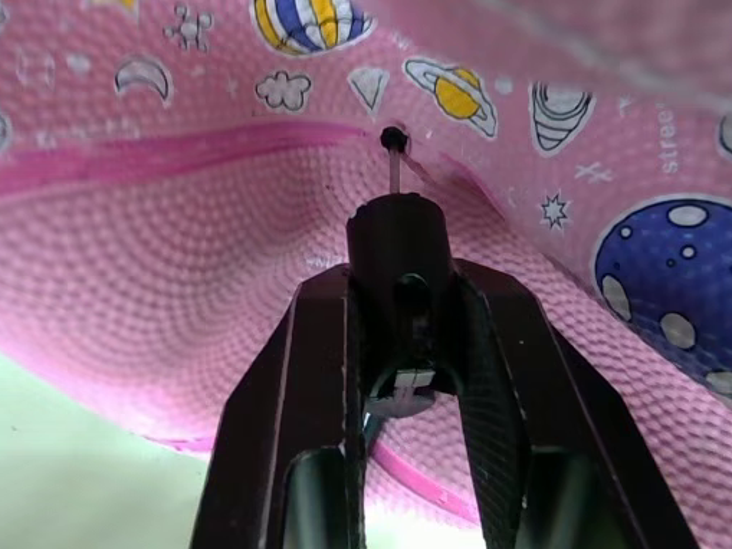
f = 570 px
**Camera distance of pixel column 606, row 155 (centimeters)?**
That's 7.6cm.

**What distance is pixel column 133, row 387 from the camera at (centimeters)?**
9.1cm.

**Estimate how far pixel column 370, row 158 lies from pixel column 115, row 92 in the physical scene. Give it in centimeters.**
Around 4.8cm.

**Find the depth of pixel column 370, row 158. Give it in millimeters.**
Pixel column 370, row 158 sits about 105mm away.

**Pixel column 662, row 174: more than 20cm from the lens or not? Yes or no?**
No

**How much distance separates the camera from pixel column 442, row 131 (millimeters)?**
101mm.

